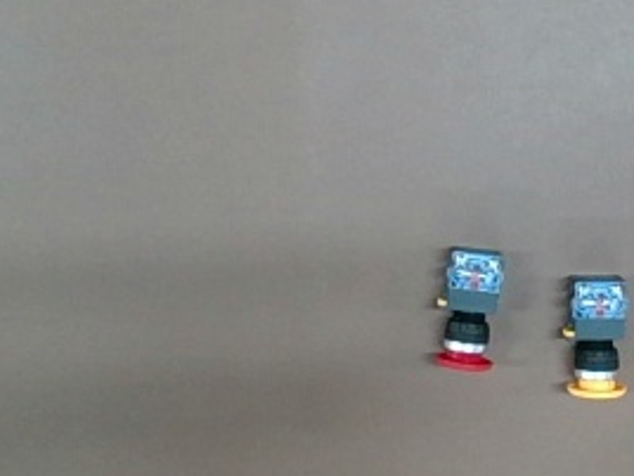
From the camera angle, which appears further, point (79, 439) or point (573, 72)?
point (79, 439)

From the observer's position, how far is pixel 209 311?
62.4 centimetres

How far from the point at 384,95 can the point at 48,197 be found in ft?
0.76

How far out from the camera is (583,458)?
23.62 inches

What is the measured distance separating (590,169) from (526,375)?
0.469 ft

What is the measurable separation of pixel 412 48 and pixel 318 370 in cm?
22.1

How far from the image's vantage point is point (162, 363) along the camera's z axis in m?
0.63

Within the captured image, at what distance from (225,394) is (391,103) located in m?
0.22

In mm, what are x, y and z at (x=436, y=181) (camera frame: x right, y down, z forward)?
(78, -37, 592)

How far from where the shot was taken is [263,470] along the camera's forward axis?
0.63 m

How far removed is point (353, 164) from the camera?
0.60 metres

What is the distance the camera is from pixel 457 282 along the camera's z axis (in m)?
0.57

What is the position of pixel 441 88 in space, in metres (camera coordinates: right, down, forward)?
(0.080, -0.096, 0.584)

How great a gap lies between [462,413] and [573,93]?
224mm

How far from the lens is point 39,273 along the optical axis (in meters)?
0.64

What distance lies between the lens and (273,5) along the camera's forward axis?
59.3cm

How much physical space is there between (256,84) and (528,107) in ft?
0.58

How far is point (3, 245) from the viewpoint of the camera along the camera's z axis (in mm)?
638

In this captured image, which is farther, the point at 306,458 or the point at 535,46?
the point at 306,458

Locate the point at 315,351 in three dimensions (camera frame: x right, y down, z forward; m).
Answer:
(0.001, 0.076, 0.617)

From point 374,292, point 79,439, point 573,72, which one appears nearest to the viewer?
point 573,72

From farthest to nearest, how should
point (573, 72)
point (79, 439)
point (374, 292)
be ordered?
point (79, 439), point (374, 292), point (573, 72)

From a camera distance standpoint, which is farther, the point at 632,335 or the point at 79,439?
the point at 79,439
